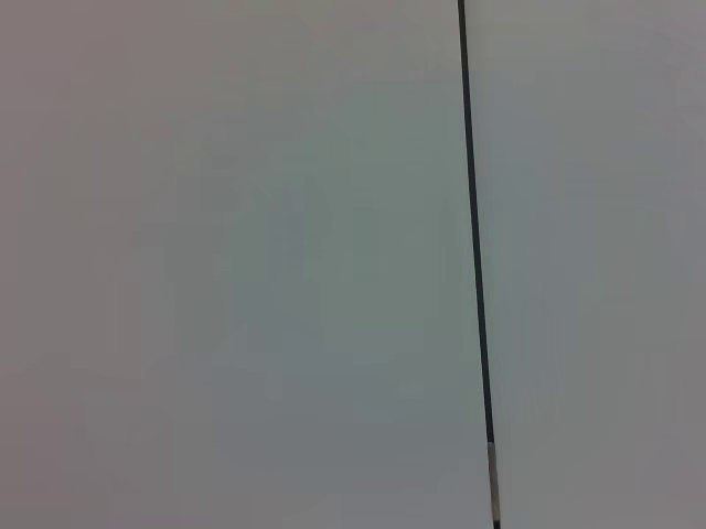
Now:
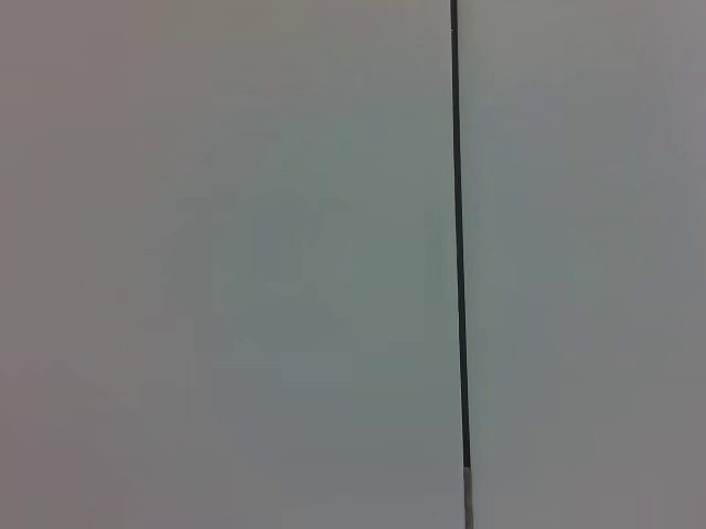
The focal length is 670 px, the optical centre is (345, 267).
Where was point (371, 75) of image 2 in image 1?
[379, 59]
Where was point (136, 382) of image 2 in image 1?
[161, 373]
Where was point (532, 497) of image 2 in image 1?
[555, 470]
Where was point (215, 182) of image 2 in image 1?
[229, 172]
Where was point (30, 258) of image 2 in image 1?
[52, 255]
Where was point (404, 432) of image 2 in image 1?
[426, 411]
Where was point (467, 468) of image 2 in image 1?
[490, 443]
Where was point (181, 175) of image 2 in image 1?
[196, 167]
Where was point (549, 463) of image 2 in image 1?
[572, 436]
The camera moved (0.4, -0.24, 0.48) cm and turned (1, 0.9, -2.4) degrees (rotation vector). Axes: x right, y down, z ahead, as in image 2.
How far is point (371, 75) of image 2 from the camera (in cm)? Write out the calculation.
In image 1: (379, 59)
Lens distortion: small
With the camera's turn undone = (379, 59) rotated by (-1, -0.9, 2.4) degrees = (377, 73)
Shift in x = 377 - 371 = 6 px, too small to triangulate
Depth: about 42.5 cm
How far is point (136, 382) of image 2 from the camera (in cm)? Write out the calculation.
In image 1: (161, 373)
Lens distortion: small
With the camera's turn undone = (161, 373) rotated by (-1, -0.9, 2.4) degrees = (145, 377)
Shift in x = 145 - 136 = 9 px, too small to triangulate
Depth: about 40.9 cm
